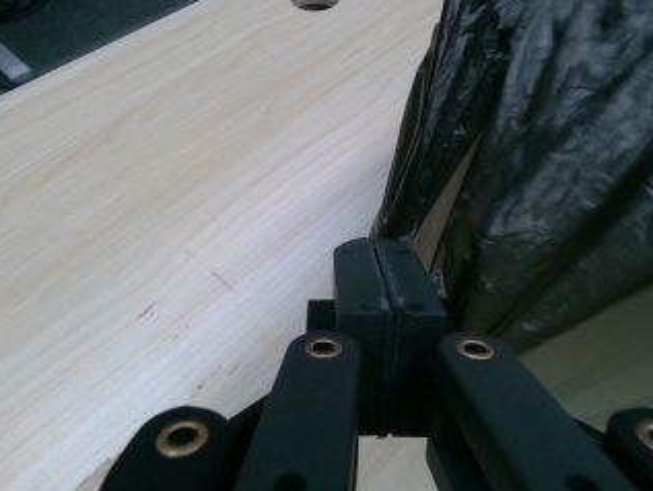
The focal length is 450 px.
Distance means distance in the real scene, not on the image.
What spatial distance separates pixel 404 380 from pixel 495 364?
20 mm

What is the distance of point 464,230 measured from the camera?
0.399ft

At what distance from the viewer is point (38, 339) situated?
10.12 inches

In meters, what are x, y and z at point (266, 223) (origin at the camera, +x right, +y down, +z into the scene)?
(-0.040, -0.015, 0.303)

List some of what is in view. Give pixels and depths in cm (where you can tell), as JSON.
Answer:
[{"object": "black bag", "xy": [606, 153]}, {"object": "table", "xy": [99, 205], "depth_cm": 31.2}]

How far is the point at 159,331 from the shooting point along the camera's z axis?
260 mm

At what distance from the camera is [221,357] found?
0.25m

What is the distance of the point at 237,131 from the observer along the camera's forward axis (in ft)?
1.16

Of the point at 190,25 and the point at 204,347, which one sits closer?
the point at 204,347

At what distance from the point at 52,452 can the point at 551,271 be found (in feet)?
0.80

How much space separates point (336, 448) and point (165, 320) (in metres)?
0.23

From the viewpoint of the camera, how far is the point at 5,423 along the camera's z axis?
23.1 cm

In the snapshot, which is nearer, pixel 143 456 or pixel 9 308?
pixel 143 456

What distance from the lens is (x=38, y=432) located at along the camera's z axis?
229 mm

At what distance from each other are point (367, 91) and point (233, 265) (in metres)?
0.20

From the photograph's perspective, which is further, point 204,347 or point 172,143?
point 172,143

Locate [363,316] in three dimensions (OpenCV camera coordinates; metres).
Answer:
(0.007, 0.013, 0.081)

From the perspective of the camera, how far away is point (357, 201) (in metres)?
0.31
